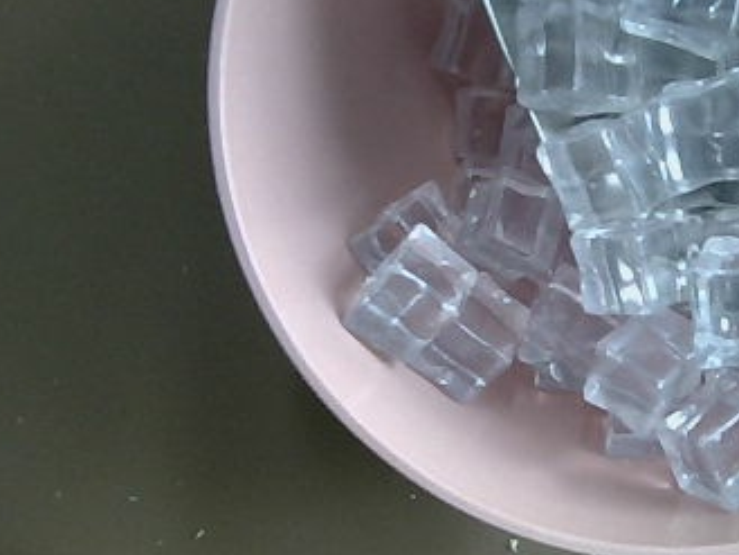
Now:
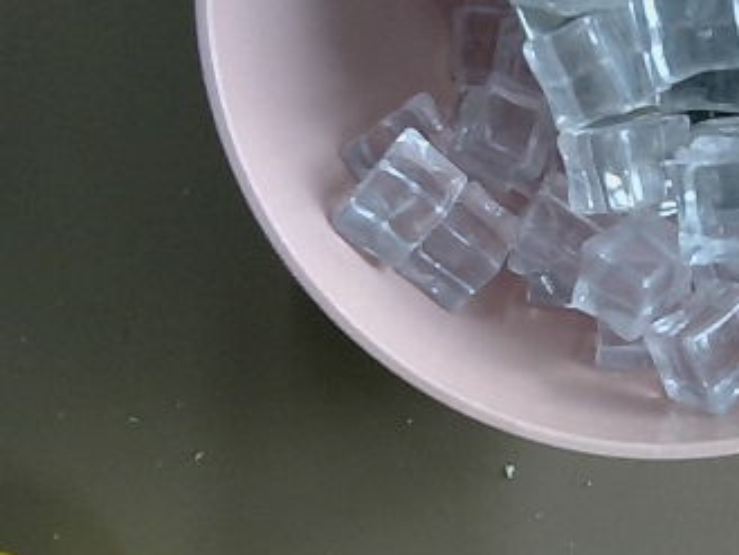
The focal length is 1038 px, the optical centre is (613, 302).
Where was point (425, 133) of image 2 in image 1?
[433, 225]
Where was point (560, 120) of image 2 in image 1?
[573, 220]
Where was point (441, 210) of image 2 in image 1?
[452, 307]
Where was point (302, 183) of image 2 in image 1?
[310, 277]
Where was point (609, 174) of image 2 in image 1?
[621, 268]
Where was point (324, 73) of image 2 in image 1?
[331, 165]
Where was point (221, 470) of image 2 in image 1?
[222, 548]
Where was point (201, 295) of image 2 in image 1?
[201, 373]
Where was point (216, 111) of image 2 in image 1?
[230, 220]
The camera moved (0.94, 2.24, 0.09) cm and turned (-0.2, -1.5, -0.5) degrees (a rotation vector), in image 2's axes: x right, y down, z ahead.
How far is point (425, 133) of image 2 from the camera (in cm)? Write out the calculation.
Same point in image 1: (433, 225)
Lens distortion: small
Without the rotation = (433, 225) rotated by (0.2, 1.5, 0.5) degrees = (462, 220)
Shift in y = 220 - 133 = 87 px
Pixels from centre = 220 - 302 = -82 px
Depth = (focal length · move down - pixels from centre · move ahead) / shift = (1038 · 2.24 - (-82) · 0.09) / 87 = (2325.12 - (-7.38)) / 87 = 2332.5 / 87 = 26.8 cm
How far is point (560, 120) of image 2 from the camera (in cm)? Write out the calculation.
Same point in image 1: (573, 220)
Lens distortion: small
Without the rotation = (573, 220) rotated by (0.2, 1.5, 0.5) degrees = (601, 216)
Shift in y = 216 - 120 = 96 px
Pixels from centre = 216 - 302 = -86 px
Depth = (focal length · move down - pixels from centre · move ahead) / shift = (1038 · 2.24 - (-86) · 0.09) / 96 = (2325.12 - (-7.74)) / 96 = 2332.86 / 96 = 24.3 cm
